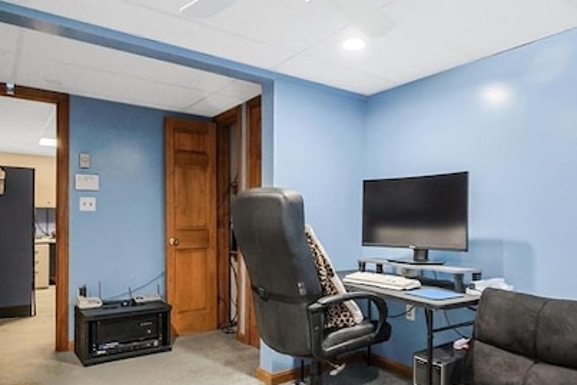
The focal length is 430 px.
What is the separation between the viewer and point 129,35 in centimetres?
270

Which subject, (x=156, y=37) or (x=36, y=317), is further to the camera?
(x=36, y=317)

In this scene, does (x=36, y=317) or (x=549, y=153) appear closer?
(x=549, y=153)

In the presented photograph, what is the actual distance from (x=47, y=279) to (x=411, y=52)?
7.28 metres

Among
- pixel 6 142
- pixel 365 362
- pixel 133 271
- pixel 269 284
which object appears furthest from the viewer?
pixel 6 142

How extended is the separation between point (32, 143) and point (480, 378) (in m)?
7.13

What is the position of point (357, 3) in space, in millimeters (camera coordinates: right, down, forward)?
(279, -744, 1703)

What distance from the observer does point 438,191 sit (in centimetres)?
272

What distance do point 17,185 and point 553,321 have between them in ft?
19.4

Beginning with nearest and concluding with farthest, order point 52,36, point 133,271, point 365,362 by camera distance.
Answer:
point 52,36 < point 365,362 < point 133,271

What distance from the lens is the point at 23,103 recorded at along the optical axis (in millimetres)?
4597

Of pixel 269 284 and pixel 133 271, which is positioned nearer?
pixel 269 284

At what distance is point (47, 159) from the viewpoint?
8.46 meters

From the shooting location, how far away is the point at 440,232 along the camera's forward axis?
8.78ft

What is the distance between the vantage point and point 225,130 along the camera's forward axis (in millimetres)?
4903

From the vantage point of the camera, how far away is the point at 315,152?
341 centimetres

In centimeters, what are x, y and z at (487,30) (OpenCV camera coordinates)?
(116, -94, 240)

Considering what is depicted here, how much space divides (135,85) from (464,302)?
3124mm

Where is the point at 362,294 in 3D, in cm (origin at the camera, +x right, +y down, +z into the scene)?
(42, 56, 231)

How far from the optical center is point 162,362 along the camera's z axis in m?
3.67

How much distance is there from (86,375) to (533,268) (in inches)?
131

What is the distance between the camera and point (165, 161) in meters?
4.56

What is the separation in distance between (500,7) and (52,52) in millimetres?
2840
